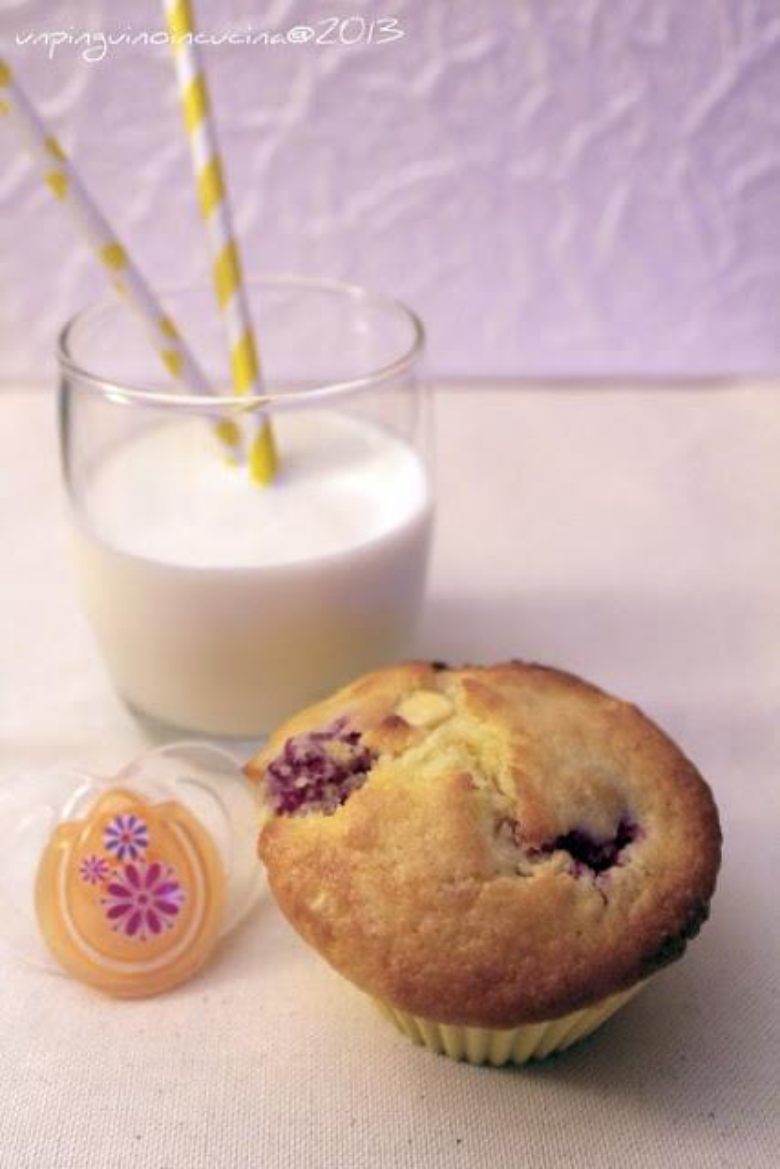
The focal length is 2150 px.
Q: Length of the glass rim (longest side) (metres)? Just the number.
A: 0.071
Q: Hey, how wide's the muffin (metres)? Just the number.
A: 0.082
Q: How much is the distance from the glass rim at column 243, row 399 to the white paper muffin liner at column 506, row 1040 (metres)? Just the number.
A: 0.131
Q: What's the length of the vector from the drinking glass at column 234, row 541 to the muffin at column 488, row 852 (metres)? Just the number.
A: 0.094
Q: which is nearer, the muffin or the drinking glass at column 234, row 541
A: muffin
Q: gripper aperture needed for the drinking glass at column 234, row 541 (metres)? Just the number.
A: 0.075
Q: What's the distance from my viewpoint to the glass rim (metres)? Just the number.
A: 0.409
